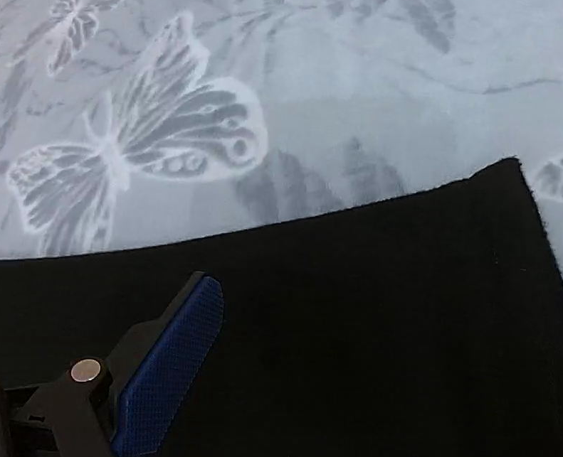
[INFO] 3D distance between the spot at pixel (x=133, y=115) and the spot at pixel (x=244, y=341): 5 inches
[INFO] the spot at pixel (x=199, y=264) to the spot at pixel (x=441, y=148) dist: 4 inches
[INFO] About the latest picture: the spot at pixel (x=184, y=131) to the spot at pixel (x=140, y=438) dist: 5 inches
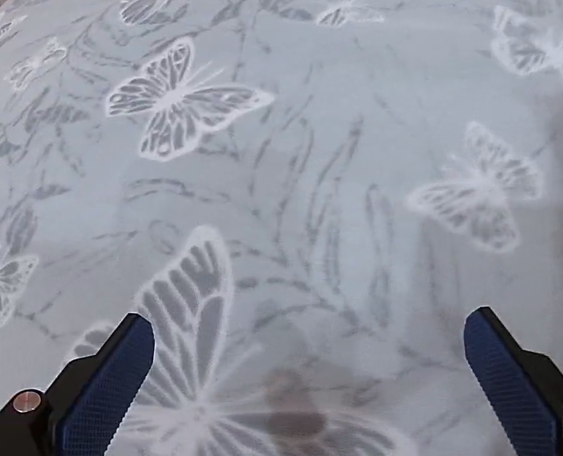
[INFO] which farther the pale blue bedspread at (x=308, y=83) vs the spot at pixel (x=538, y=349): the pale blue bedspread at (x=308, y=83)
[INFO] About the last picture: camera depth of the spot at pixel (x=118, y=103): 10 inches
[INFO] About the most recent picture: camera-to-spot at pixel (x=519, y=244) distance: 7 inches
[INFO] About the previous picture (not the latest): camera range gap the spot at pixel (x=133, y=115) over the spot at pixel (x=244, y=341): 3 inches
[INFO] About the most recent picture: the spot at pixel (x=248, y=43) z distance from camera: 11 inches
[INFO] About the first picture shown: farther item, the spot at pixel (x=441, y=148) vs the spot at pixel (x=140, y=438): the spot at pixel (x=441, y=148)
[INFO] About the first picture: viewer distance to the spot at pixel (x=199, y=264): 6 inches
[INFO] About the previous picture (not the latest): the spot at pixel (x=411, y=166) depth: 5 inches
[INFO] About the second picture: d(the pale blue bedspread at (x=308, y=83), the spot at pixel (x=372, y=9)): 4 inches
